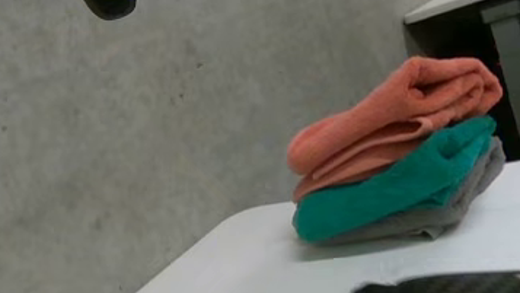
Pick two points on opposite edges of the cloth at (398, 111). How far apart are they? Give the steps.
True size ≈ 24.4 cm
Opposite edges: (291, 169), (484, 66)
Size in the image = √((484 - 291)² + (169 - 66)²) = 219 px
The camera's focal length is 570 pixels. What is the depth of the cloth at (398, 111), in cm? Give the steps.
Distance = focal length · true size / size in the image = 570 · 24.4 / 219 = 63.5 cm
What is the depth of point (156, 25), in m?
0.88
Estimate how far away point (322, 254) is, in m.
0.65
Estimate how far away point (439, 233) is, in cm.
59.3
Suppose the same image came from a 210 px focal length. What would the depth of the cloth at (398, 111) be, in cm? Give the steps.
Distance = focal length · true size / size in the image = 210 · 24.4 / 219 = 23.4 cm
